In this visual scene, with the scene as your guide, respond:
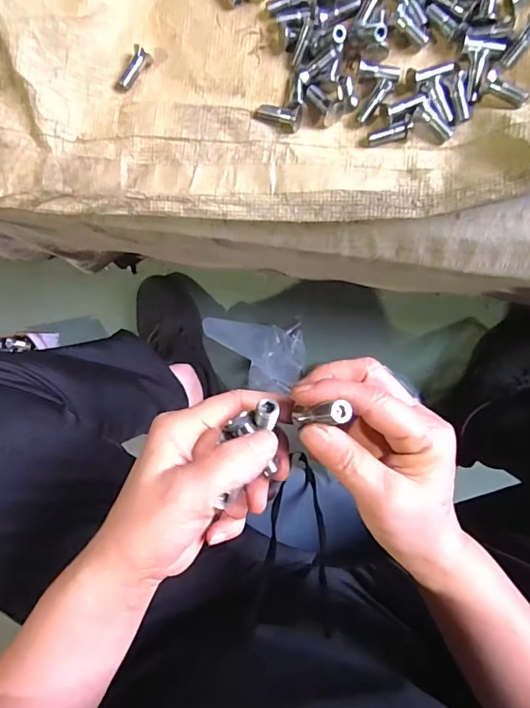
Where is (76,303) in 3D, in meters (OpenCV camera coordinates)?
(-0.309, -0.082, 0.750)

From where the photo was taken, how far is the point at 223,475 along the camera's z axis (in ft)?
0.701

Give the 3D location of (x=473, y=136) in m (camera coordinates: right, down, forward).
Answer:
(0.165, -0.172, 0.358)

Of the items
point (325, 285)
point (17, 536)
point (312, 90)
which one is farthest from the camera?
point (325, 285)

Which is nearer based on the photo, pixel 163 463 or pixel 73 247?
pixel 163 463

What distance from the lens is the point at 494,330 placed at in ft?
2.176

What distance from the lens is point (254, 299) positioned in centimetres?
69.7

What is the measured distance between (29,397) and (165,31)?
0.338m

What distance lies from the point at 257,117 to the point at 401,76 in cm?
12.3

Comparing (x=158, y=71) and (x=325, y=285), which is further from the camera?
(x=325, y=285)

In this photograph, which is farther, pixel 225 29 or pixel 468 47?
pixel 225 29

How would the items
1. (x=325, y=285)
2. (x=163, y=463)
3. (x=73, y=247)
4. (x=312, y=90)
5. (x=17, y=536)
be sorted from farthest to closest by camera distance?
(x=325, y=285) > (x=73, y=247) > (x=312, y=90) > (x=17, y=536) > (x=163, y=463)

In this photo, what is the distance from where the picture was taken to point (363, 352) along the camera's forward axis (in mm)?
695

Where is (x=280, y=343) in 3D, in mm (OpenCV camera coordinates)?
(23, -16, 674)

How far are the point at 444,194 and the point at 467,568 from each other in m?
0.267

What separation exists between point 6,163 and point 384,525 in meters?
0.409

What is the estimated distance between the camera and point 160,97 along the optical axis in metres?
0.395

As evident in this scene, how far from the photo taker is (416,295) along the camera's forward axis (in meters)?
0.680

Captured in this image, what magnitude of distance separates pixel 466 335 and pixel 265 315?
0.985ft

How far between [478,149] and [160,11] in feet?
0.995

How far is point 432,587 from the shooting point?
248 mm

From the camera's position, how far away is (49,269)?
0.747m

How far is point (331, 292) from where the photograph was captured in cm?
69.3
